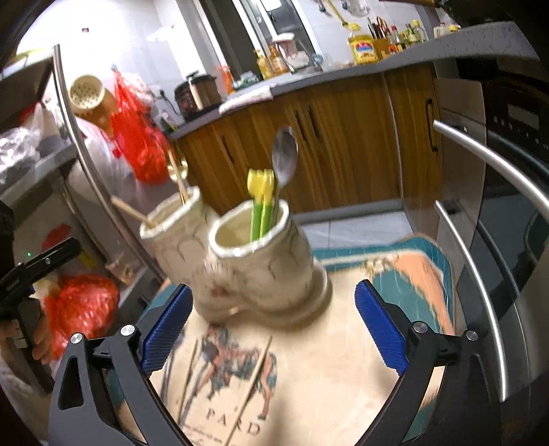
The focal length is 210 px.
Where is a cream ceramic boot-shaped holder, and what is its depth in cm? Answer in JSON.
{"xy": [273, 278], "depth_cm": 17.5}
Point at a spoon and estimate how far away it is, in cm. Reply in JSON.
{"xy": [284, 146], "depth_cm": 18.1}
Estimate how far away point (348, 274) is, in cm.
24.4
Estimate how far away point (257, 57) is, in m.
1.219
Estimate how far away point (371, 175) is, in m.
0.954
